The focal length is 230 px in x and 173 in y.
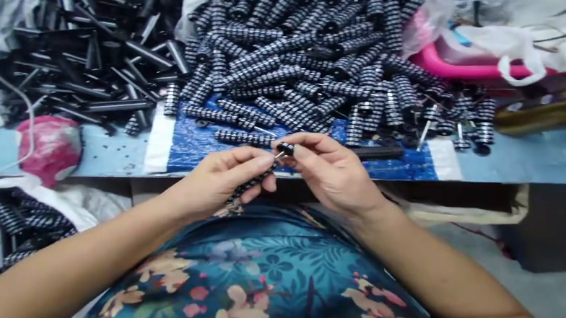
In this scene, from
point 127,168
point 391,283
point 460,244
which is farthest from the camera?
point 460,244

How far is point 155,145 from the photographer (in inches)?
13.39

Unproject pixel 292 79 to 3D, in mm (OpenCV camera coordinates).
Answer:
(16, -168, 342)

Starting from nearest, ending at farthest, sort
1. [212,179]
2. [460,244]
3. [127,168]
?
[212,179] < [127,168] < [460,244]

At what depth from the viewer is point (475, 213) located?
556 mm

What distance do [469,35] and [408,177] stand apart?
11.20 inches

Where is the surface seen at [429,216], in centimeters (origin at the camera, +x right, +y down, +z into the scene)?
(30.9, 15.4, 57.2)

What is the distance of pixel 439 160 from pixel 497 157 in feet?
0.33

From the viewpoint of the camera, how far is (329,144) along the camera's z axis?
262mm

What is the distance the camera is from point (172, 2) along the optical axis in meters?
0.34

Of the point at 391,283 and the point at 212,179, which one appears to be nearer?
the point at 212,179

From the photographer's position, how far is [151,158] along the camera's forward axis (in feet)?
1.12

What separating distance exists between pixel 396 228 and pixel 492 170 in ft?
0.84

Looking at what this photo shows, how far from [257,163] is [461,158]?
1.146ft

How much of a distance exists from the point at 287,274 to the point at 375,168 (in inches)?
9.08

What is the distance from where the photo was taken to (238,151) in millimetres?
255

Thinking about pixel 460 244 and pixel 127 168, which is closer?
pixel 127 168

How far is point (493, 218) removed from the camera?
0.55 metres

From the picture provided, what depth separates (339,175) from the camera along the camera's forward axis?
24.4cm

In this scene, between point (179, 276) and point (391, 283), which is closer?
point (179, 276)

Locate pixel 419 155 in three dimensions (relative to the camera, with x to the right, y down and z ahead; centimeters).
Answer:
(21.0, -1.2, 38.8)

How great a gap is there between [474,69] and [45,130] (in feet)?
2.17

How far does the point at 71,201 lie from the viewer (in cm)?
33.1
